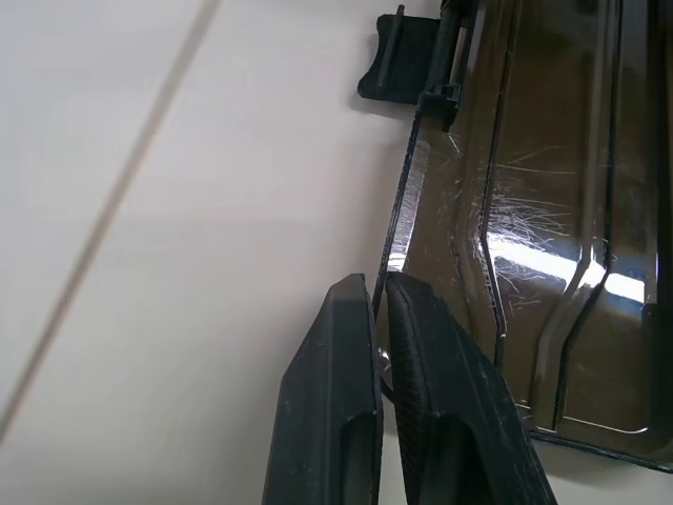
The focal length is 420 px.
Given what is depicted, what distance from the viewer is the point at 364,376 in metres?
0.063

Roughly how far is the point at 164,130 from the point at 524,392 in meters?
0.122

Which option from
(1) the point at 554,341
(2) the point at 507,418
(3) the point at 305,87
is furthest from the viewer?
(3) the point at 305,87

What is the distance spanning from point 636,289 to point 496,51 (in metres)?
0.080

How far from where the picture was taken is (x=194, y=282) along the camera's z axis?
109mm

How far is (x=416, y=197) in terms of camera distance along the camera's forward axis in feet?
0.370

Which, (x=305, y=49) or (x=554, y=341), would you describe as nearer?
(x=554, y=341)

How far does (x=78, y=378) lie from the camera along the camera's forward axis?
101 mm

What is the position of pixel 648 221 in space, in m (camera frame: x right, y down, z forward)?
(0.085, -0.009, 0.112)

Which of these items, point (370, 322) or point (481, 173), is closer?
point (370, 322)

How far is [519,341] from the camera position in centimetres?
10.1

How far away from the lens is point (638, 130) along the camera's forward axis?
0.396 feet

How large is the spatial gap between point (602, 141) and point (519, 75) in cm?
3.1

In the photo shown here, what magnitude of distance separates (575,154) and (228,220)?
100 millimetres

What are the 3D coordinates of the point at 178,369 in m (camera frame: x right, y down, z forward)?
(-0.038, 0.028, 0.101)

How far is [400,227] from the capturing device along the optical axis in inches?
4.33

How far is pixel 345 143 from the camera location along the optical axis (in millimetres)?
118

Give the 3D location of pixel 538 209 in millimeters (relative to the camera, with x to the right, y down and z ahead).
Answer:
(55, -12, 113)

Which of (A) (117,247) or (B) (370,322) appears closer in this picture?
(B) (370,322)

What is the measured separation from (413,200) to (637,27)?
98mm

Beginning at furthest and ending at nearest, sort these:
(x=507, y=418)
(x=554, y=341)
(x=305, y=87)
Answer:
(x=305, y=87)
(x=554, y=341)
(x=507, y=418)

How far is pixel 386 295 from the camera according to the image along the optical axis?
96 mm

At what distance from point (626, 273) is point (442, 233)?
5.0 centimetres
